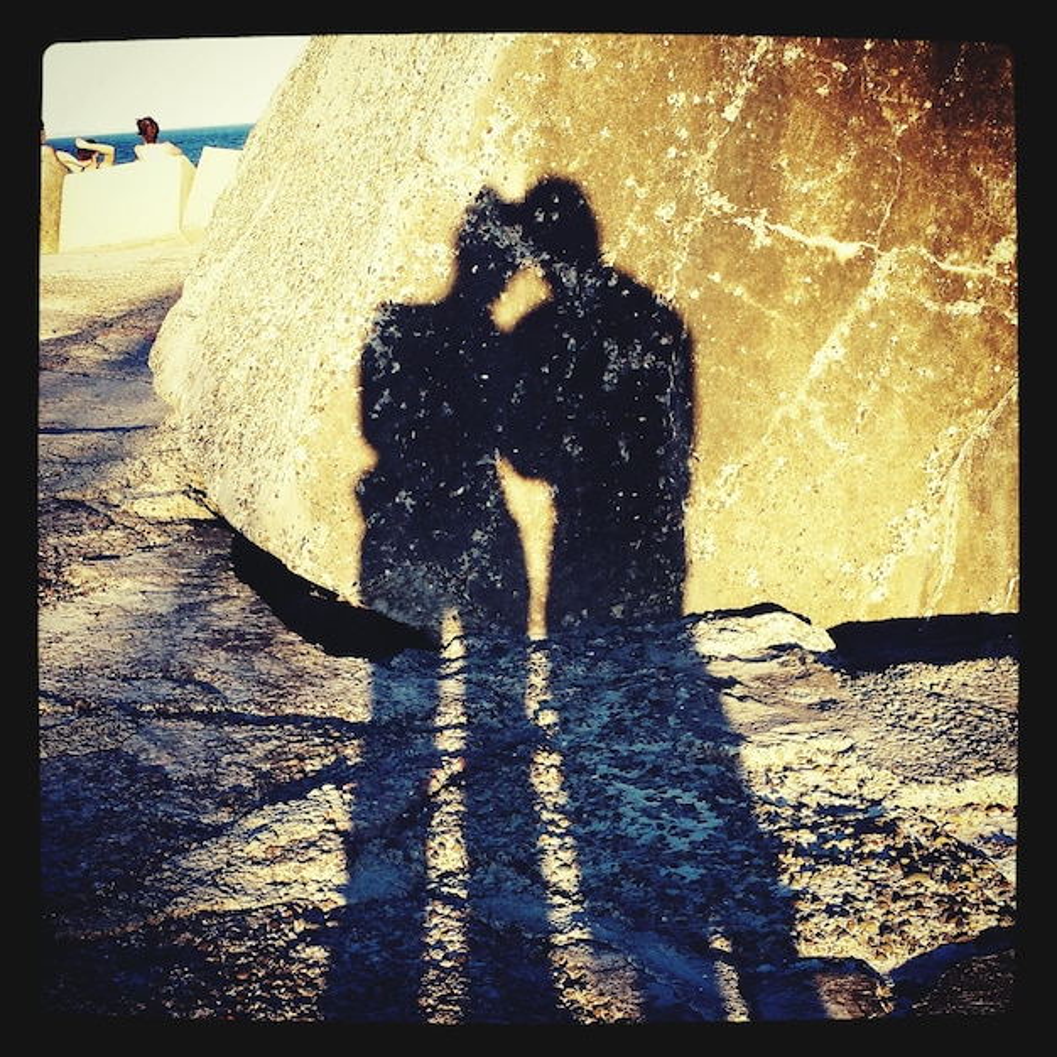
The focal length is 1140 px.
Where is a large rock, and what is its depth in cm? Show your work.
Pixel: (679, 392)
Opposite edges: (159, 338), (1010, 325)
Size in pixels = √((1010 − 159)² + (338 − 325)²) = 851 px
Real size ≈ 295.0 cm
Distance = focal length × real size / size in pixels = 1140 × 295.0 / 851 = 395.2 cm
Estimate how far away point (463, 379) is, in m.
3.905
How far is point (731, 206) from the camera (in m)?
3.898
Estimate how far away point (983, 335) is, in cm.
402.6
